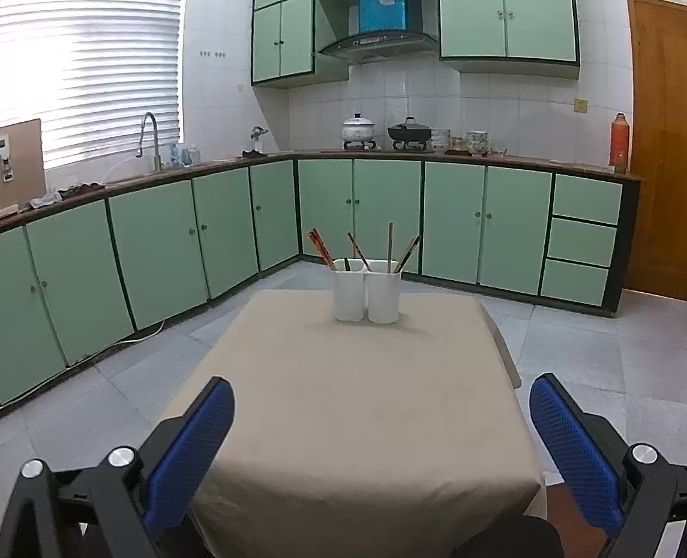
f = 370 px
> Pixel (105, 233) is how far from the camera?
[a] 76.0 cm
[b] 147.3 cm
[b]
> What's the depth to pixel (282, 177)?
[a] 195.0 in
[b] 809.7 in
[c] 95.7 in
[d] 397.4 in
[c]
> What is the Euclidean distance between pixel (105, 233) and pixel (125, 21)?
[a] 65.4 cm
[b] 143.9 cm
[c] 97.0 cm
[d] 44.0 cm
[b]
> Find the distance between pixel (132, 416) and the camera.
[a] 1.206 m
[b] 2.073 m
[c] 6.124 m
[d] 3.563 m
[a]
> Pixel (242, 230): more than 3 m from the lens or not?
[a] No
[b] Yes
[a]
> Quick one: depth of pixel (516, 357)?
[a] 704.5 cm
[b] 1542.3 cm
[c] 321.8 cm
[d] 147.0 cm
[d]
